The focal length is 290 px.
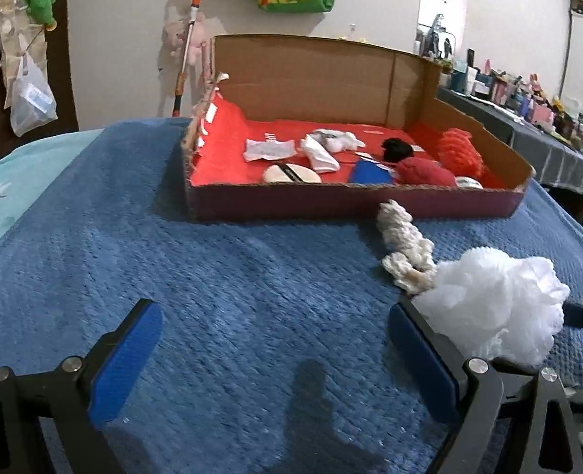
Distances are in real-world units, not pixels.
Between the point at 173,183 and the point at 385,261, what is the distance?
20.4 centimetres

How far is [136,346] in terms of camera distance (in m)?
0.083

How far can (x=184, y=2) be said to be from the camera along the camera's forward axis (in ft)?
2.948

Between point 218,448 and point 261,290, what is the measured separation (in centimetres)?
9.8

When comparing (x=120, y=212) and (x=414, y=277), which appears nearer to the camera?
(x=414, y=277)

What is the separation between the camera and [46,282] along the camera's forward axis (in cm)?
15.1

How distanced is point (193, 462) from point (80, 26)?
166.5cm

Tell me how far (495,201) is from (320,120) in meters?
0.292

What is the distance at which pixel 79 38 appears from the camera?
0.888 m

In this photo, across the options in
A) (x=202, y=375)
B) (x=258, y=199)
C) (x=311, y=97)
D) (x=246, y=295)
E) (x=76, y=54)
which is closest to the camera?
(x=202, y=375)

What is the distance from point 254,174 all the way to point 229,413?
8.58 inches

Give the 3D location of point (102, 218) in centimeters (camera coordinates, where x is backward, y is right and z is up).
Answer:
(-21.1, -16.0, 1.4)

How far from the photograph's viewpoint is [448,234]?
0.243 meters

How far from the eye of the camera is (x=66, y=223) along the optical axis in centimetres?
20.0

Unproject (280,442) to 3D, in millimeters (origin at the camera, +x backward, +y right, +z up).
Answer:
(-108, -3, -93)

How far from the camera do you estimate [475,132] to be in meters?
0.321

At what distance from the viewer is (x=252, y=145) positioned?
0.324 metres

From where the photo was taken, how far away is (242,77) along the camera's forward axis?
0.373 meters

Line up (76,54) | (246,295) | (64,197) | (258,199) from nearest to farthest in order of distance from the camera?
1. (246,295)
2. (258,199)
3. (64,197)
4. (76,54)

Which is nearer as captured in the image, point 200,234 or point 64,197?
point 200,234

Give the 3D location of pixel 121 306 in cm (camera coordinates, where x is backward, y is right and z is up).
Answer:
(-15.0, -10.1, -4.3)

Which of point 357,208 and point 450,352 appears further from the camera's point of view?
point 357,208

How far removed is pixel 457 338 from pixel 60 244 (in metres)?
0.280
